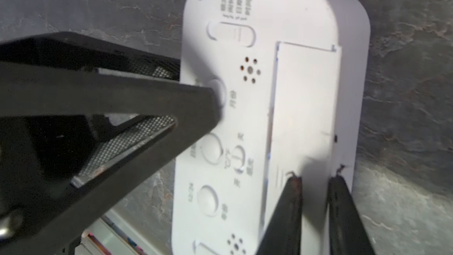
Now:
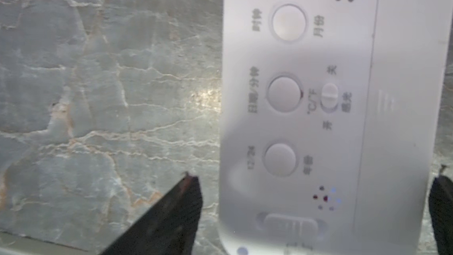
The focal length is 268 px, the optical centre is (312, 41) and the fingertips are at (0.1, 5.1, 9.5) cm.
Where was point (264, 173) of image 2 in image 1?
[197, 208]
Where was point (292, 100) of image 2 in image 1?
[215, 154]
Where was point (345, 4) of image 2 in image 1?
[250, 84]
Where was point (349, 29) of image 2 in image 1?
[252, 105]
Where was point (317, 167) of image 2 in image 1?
[230, 216]
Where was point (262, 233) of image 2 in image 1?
out of view
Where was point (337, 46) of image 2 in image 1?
[244, 118]
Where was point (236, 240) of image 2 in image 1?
out of view
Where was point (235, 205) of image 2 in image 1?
[180, 228]
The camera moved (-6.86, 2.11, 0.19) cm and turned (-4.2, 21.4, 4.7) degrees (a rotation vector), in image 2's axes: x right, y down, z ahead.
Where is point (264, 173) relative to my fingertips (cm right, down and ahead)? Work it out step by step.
In image 1: (197, 208)
Lens distortion: small
Without the rotation = (197, 208) rotated by (4.2, -21.4, -4.7) degrees = (78, 236)
Disparity in x = 78 - 264 = -186 px
Pixels from centre = 78 - 312 = -234 px
Depth = (focal length * move right - pixels from centre * move ahead) / disparity = (268 * (-6.86) - (-234) * 0.19) / (-186) = (-1838.48 - (-44.46)) / (-186) = -1794.02 / (-186) = 9.6 cm
Right of the camera: about -1.8 cm
Down from the camera: about 4.4 cm
From the fingertips = (right, down, depth) - fingertips = (-1.8, 4.4, 9.6) - (0.1, 5.1, 9.5) = (-1.9, -0.7, 0.1) cm
Between the fingers? yes
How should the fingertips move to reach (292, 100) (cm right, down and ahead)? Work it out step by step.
In image 1: (215, 154)
Lens distortion: small
Without the rotation = (215, 154) rotated by (4.2, -21.4, -4.7) degrees = (95, 168)
Disparity in x = 95 - 292 = -197 px
Pixels from centre = 95 - 312 = -217 px
Depth = (focal length * move right - pixels from centre * move ahead) / disparity = (268 * (-6.86) - (-217) * 0.19) / (-197) = (-1838.48 - (-41.23)) / (-197) = -1797.25 / (-197) = 9.1 cm
Right of the camera = (x - centre x) * depth / focal length = (292 - 312) * 9.1 / 268 = -0.7 cm
Down from the camera = (y - centre y) * depth / focal length = (100 - 41) * 9.1 / 268 = 2.0 cm
From the fingertips = (right, down, depth) - fingertips = (-0.7, 2.0, 9.1) - (0.1, 5.1, 9.5) = (-0.8, -3.1, -0.4) cm
Between the fingers? no
